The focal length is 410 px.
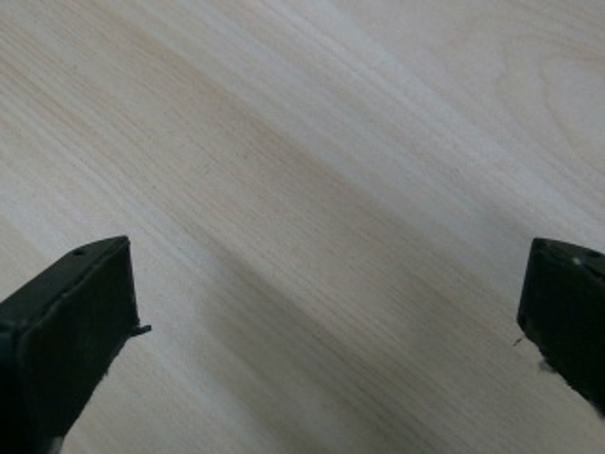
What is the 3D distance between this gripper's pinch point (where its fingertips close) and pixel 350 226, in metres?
0.02

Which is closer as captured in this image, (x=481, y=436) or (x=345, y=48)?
(x=481, y=436)

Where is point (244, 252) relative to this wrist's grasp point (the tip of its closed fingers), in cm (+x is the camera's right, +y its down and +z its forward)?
(-2.3, 0.2, 1.6)

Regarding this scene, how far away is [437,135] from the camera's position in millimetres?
131

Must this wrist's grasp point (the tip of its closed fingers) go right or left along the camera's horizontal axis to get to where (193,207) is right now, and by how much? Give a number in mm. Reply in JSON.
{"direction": "left", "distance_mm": 40}

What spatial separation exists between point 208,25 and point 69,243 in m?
0.09

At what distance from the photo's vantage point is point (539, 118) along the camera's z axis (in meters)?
0.13

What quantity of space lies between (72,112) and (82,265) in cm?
9.1

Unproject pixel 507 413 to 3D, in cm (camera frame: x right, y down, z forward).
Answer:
(5.8, 5.3, 11.8)

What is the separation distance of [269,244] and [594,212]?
0.10 m

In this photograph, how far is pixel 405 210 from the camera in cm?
12.8

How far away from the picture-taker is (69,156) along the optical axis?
0.14 m

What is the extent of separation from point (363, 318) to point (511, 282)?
0.04 meters

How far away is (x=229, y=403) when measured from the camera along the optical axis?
122mm

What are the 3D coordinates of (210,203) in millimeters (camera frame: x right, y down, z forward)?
(-30, -8, 132)

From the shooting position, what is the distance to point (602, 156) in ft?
0.42

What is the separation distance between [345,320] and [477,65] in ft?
0.30

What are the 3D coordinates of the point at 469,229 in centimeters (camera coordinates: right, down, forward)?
(5.1, 0.1, 12.6)

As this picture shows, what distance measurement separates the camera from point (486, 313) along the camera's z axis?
0.12 meters

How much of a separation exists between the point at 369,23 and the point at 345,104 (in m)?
0.03

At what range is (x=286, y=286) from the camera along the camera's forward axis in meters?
0.13

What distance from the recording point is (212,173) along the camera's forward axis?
13.4 centimetres

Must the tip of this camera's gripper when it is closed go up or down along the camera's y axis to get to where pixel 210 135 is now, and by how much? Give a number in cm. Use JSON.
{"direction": "up", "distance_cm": 3.7}

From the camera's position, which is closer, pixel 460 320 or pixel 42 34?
pixel 460 320
